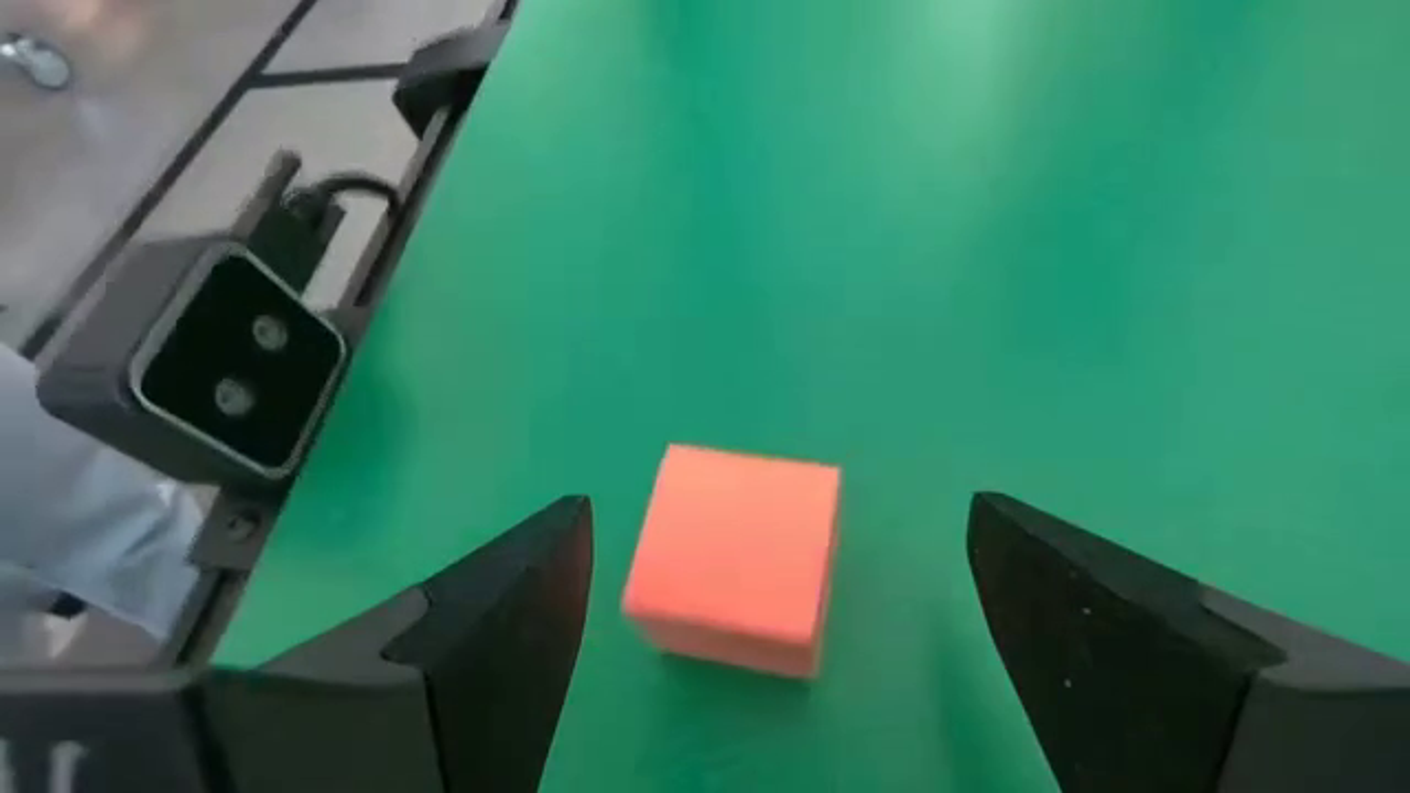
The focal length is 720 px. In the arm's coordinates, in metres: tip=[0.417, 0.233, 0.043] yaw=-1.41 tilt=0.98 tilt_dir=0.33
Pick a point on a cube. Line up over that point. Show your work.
Cube: at (732, 558)
Where the gripper would land: (795, 565)
Gap right in the picture ≈ -0.011 m
Gap up in the picture ≈ 0.002 m
Picture right, in the arm's axes = (cos(yaw), sin(yaw)) = (cos(-1.41), sin(-1.41)) = (0.160, -0.987)
Picture up, in the arm's axes = (-sin(yaw), cos(yaw)) = (0.987, 0.160)
Move = gap right * picture right + gap up * picture up = -0.011 * (0.160, -0.987) + 0.002 * (0.987, 0.160) = (0.000, 0.011) m
Target = tip + move = (0.417, 0.233) + (0.000, 0.011) = (0.417, 0.244) m
Distance to move = sqrt(0.000^2 + 0.011^2) = 0.011 m
Lined up already (within 0.02 m)? 0.011 < 0.02, so yes
